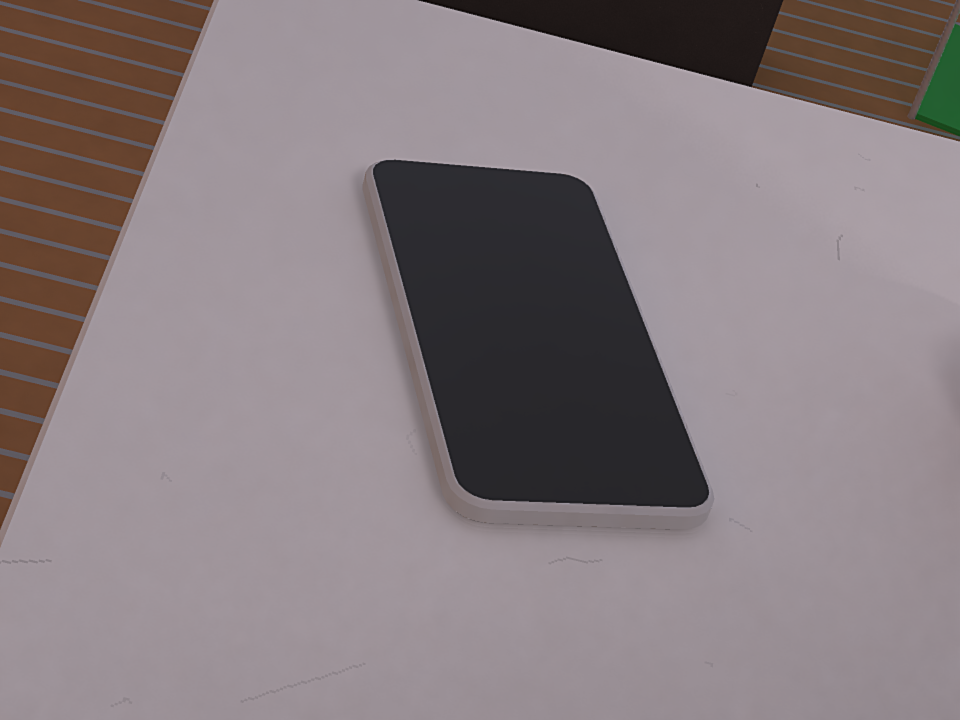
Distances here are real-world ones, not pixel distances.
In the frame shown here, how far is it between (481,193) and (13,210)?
1383mm

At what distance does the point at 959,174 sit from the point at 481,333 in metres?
0.24

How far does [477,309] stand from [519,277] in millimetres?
24

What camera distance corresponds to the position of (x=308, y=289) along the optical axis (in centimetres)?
66.1

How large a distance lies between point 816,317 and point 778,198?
6.6 centimetres

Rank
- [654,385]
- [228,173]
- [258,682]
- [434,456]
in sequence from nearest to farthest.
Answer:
[258,682] < [434,456] < [654,385] < [228,173]

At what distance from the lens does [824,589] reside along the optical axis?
0.61 meters

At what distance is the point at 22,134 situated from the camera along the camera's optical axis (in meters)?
2.12

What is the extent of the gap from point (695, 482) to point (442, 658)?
0.10 meters

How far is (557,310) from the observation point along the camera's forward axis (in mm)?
668

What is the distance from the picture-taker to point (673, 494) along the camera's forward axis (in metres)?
0.61

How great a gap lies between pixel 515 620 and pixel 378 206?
168 millimetres

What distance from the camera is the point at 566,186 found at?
2.369 feet

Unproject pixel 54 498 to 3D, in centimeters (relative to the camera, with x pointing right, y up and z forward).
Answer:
(-10.9, -3.5, 56.8)

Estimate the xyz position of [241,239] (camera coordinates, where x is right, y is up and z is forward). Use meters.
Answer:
(-0.072, 0.036, 0.672)

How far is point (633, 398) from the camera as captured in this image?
2.111ft

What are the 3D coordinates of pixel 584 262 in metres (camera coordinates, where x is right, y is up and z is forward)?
(0.032, 0.030, 0.691)

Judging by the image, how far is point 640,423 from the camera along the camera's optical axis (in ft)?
2.08

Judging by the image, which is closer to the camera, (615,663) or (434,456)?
(615,663)

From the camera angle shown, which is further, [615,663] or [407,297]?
[407,297]

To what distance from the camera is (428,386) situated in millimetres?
626

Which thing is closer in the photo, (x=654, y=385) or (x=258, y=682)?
(x=258, y=682)

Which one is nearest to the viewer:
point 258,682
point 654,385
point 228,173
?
point 258,682
